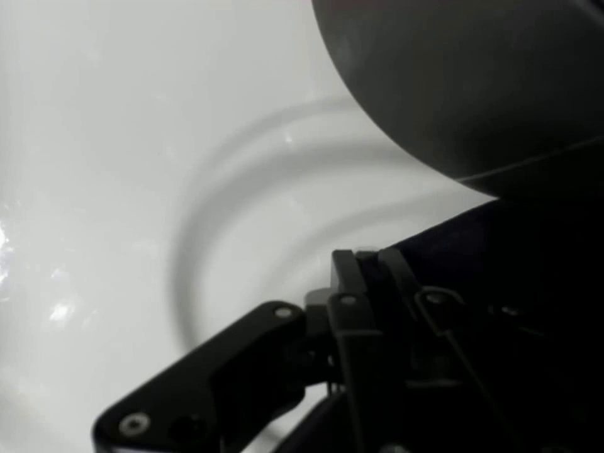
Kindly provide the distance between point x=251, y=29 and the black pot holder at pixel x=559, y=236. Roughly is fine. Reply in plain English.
147mm
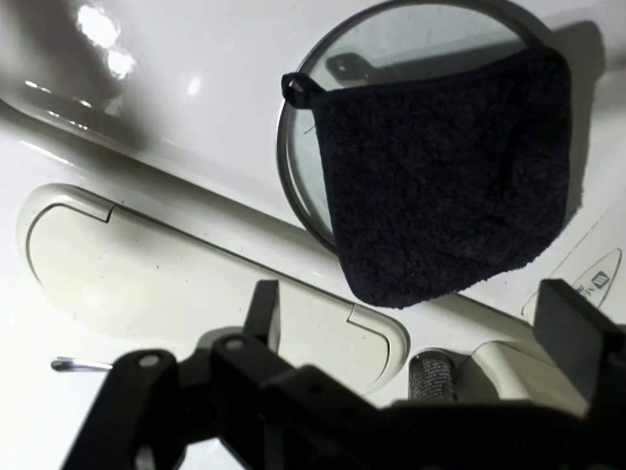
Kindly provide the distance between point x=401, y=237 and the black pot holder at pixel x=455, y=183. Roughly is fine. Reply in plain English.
53mm
